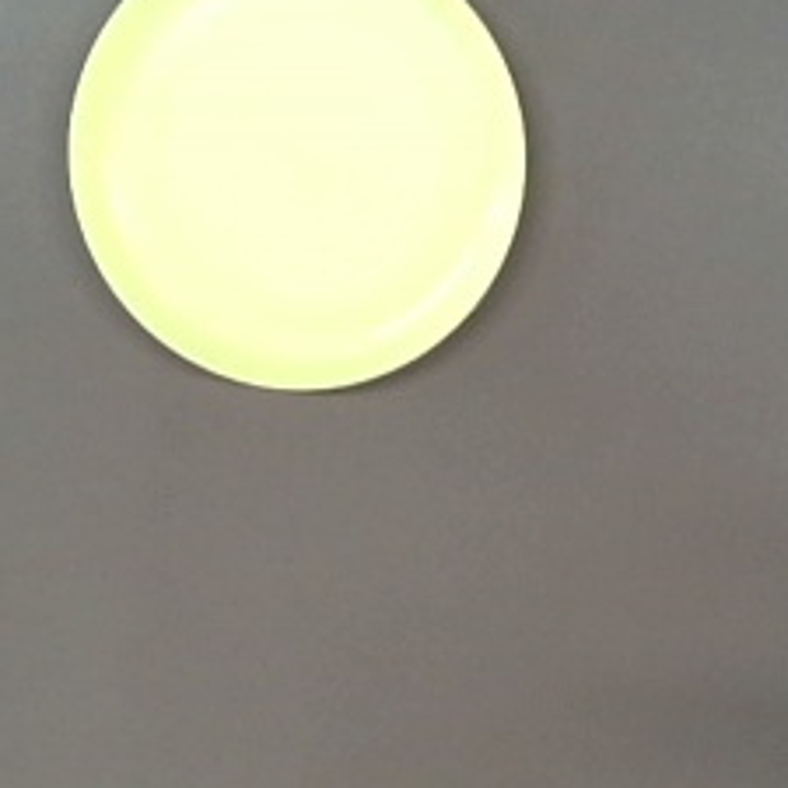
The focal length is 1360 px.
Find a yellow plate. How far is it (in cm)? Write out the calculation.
Position in the image: (292, 110)
Endpoints: (71, 155), (523, 155)
Size in the image = 523 − 71 = 452 px
Actual size ≈ 18.5 cm
Depth = focal length × actual size / size in the image = 1360 × 18.5 / 452 = 55.7 cm
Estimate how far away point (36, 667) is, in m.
0.623
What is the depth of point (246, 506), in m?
0.603
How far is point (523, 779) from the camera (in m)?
0.631
